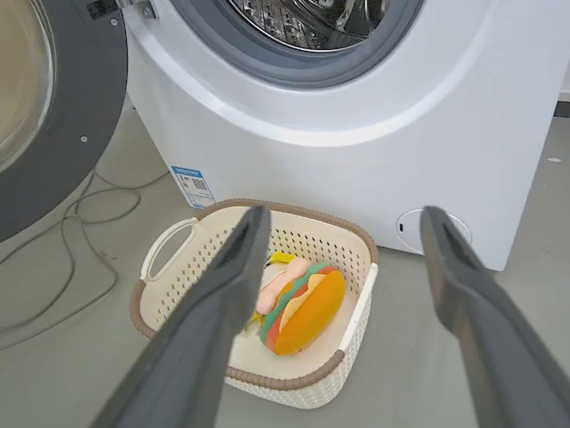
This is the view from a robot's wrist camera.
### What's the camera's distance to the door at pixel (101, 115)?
0.532 meters

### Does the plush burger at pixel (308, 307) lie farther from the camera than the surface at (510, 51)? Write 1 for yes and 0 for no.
1

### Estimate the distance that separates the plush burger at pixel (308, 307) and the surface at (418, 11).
0.388 meters

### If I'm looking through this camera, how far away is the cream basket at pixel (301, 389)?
0.402 meters

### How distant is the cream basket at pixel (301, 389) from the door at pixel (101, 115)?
0.427 meters

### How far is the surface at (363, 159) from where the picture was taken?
0.512 meters

